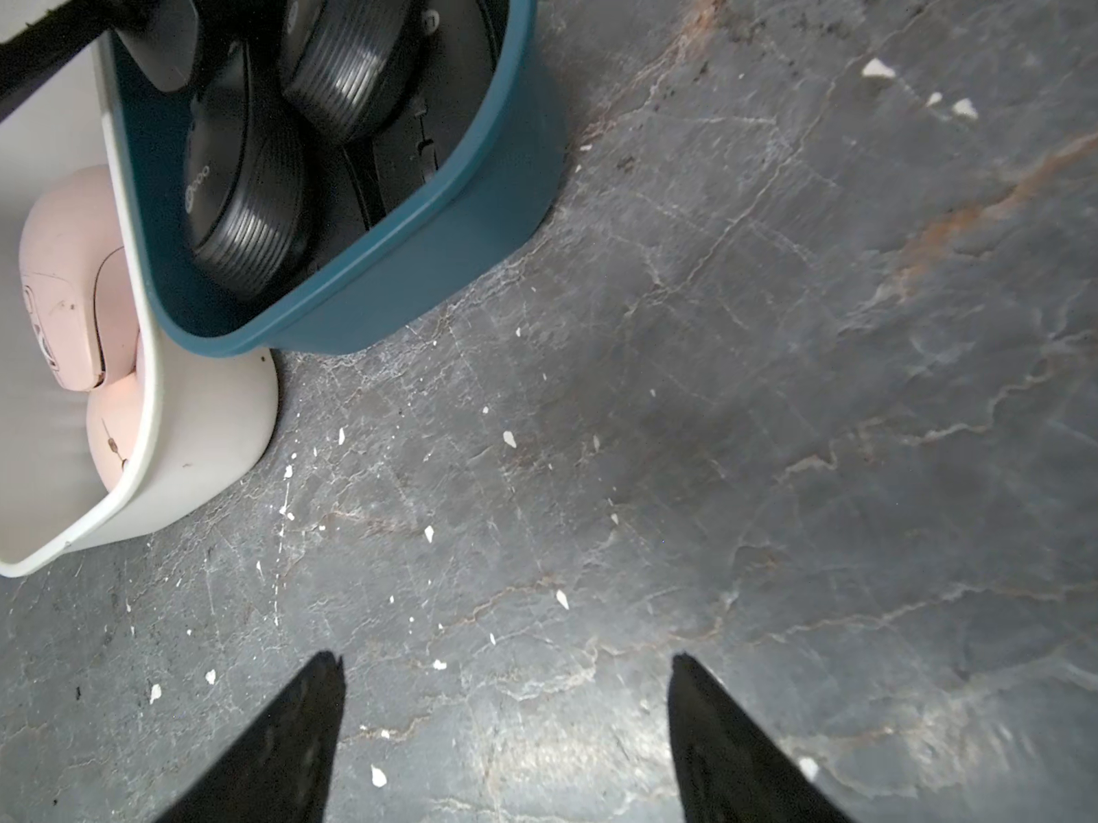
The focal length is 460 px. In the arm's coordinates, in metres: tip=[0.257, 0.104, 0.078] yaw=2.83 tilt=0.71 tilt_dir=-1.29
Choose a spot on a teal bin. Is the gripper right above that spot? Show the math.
Teal bin: pixel (476, 210)
Going straight down, the gripper lands at: (602, 592)
Gap right in the image ≈ -0.020 m
Gap up in the image ≈ 0.109 m
Image right, in the arm's axes = (cos(yaw), sin(yaw)) = (cos(2.83), sin(2.83)) = (-0.952, 0.307)
Image up, in the arm's axes = (-sin(yaw), cos(yaw)) = (-0.307, -0.952)
Move = gap right × image right + gap up × image up = -0.020 × (-0.952, 0.307) + 0.109 × (-0.307, -0.952) = (-0.014, -0.110) m
Target = tip + move = (0.257, 0.104) + (-0.014, -0.110) = (0.243, -0.006) m
Length of the move = √((-0.014)² + (-0.110)²) = 0.111 m
Lined up (within 0.02 m)? 0.111 ≥ 0.02, so no
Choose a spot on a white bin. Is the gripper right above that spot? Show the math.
White bin: pixel (47, 509)
Going straight down, the gripper lands at: (602, 592)
Gap right in the image ≈ -0.280 m
Gap up in the image ≈ 0.018 m
Image right, in the arm's axes = (cos(yaw), sin(yaw)) = (cos(2.83), sin(2.83)) = (-0.952, 0.307)
Image up, in the arm's axes = (-sin(yaw), cos(yaw)) = (-0.307, -0.952)
Move = gap right × image right + gap up × image up = -0.280 × (-0.952, 0.307) + 0.018 × (-0.307, -0.952) = (0.261, -0.103) m
Target = tip + move = (0.257, 0.104) + (0.261, -0.103) = (0.518, 0.001) m
Length of the move = √(0.261² + (-0.103)²) = 0.281 m
Lined up (within 0.02 m)? 0.281 ≥ 0.02, so no
